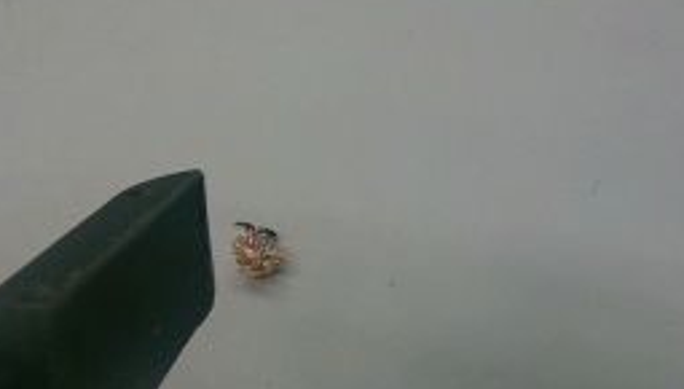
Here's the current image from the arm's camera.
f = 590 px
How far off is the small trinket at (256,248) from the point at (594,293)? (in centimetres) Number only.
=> 9.8
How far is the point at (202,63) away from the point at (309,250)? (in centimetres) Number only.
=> 10.1
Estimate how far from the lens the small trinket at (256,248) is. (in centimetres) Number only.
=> 17.5
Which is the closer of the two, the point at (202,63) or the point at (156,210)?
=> point at (156,210)
